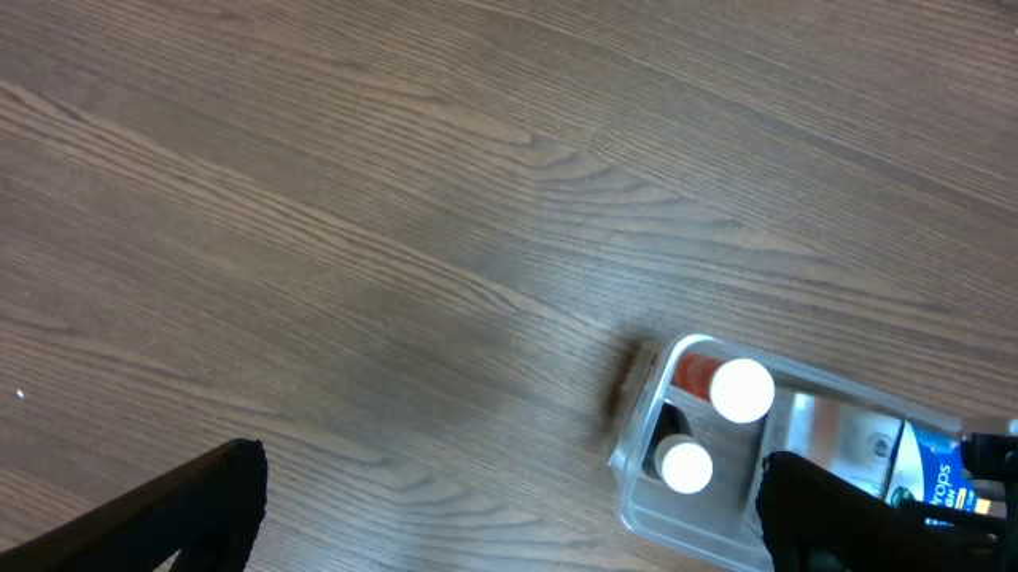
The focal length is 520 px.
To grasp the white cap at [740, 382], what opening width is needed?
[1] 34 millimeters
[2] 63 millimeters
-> 1
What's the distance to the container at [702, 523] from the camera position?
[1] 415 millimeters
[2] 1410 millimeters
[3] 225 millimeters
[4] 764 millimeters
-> 1
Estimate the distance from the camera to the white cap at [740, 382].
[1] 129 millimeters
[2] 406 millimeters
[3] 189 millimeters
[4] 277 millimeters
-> 4
